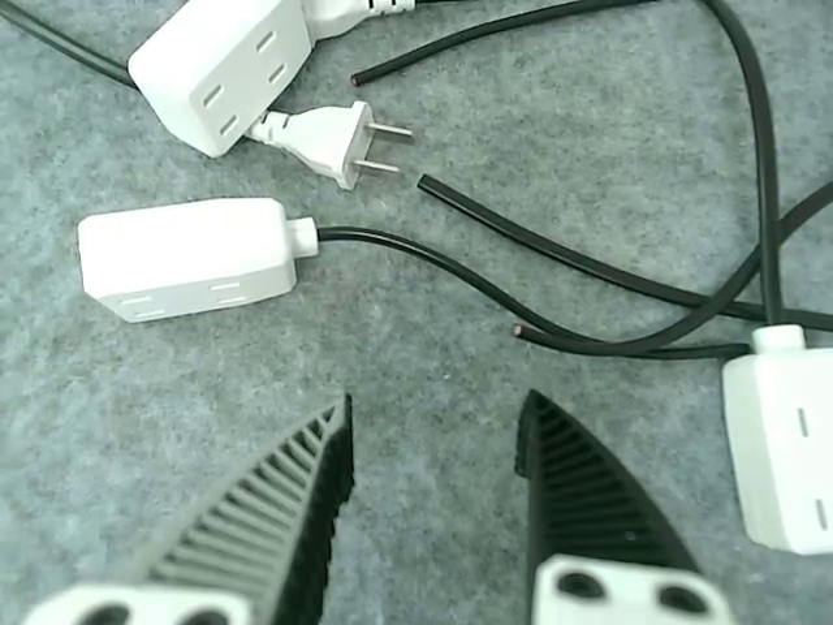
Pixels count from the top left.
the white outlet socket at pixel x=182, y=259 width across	1 inch
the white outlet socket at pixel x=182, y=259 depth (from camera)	6 inches
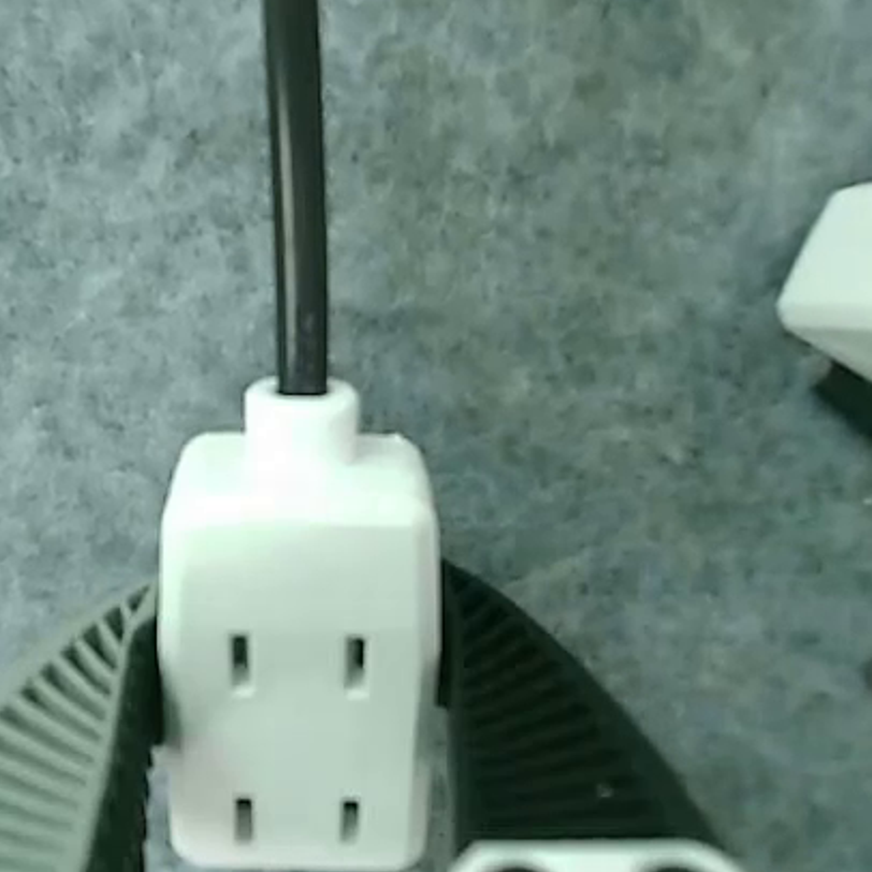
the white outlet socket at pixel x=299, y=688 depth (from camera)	4 inches
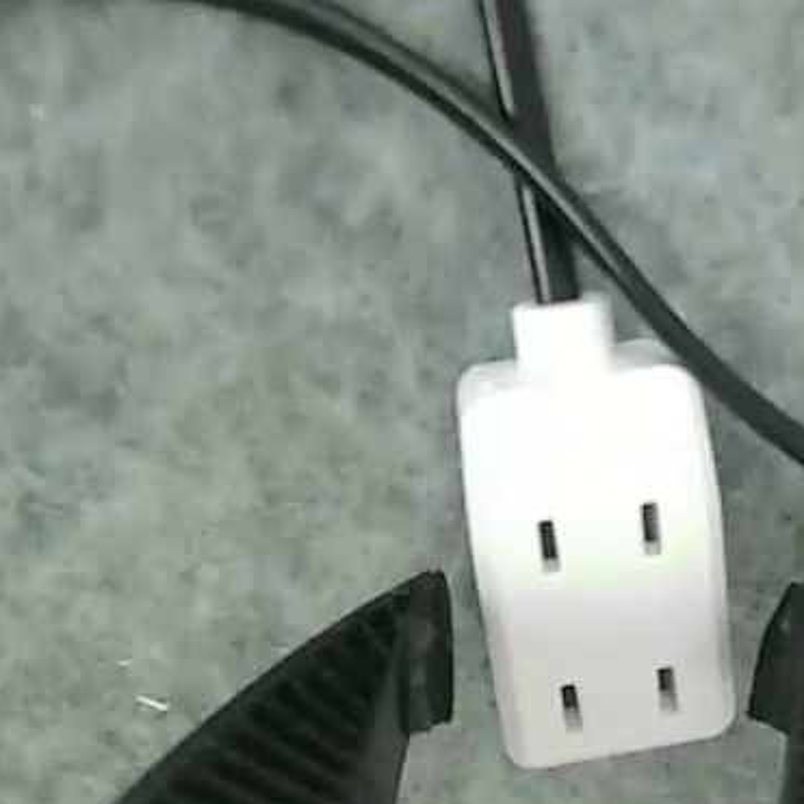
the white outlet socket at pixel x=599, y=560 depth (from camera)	5 inches
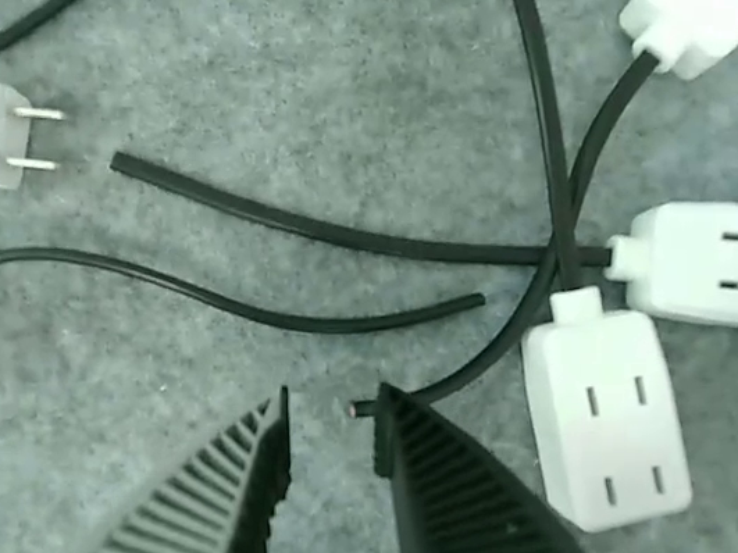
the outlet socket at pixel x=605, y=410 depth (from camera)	6 inches
